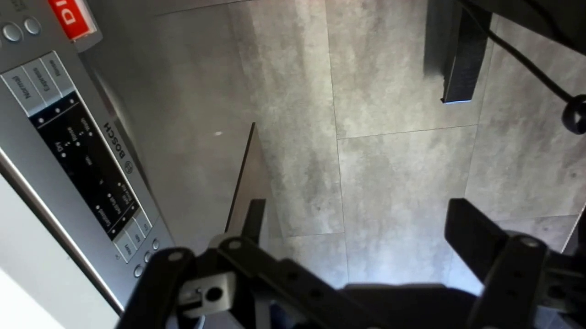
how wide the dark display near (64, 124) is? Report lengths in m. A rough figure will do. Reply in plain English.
To fit around the dark display near (64, 124), the fingers should spread 0.04 meters.
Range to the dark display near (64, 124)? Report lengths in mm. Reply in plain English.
Measured from the camera, the dark display near (64, 124) is 242 millimeters away.
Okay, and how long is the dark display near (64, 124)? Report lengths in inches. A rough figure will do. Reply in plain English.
In the real world, the longest dimension of the dark display near (64, 124) is about 5 inches.
